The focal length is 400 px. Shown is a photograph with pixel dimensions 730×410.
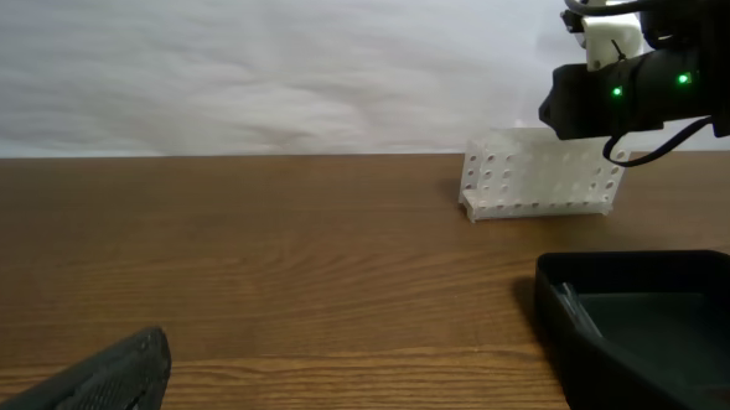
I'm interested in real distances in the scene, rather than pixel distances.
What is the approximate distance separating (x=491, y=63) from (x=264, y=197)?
373mm

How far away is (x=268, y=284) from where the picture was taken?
0.37 metres

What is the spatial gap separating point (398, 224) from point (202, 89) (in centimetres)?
34.9

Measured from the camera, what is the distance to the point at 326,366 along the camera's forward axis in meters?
0.29

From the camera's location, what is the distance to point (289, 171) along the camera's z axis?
57.7 cm

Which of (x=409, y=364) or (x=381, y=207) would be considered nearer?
(x=409, y=364)

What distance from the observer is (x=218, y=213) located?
18.73 inches

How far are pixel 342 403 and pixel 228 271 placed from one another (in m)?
0.18

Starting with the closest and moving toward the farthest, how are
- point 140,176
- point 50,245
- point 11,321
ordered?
point 11,321 < point 50,245 < point 140,176

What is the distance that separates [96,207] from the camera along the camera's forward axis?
483 mm

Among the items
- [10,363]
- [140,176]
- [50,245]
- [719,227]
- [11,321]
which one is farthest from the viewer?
[140,176]

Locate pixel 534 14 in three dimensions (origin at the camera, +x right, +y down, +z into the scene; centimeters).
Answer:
(23.3, -26.2, 54.7)

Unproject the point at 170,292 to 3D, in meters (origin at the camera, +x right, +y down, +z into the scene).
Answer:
(-0.175, 0.079, 0.358)

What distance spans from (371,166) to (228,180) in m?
0.20

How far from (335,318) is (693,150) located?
694 mm

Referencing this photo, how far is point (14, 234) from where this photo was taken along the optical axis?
16.99 inches

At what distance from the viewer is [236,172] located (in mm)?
570

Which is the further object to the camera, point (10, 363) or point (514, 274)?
point (514, 274)

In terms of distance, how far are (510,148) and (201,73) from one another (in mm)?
427

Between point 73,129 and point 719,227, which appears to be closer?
point 719,227

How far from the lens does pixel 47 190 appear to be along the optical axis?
52.1 centimetres

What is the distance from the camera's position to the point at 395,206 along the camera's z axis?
49.6cm

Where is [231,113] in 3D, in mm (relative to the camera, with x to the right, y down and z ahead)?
(-199, -136, 594)
